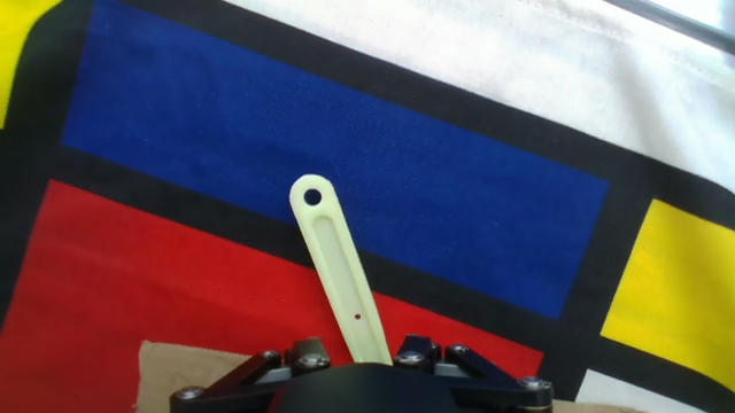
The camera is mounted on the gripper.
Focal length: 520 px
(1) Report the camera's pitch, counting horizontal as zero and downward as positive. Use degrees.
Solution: 86
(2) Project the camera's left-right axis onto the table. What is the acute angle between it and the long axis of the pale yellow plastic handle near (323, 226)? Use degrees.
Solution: 69
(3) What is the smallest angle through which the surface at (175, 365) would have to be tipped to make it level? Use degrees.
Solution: 3
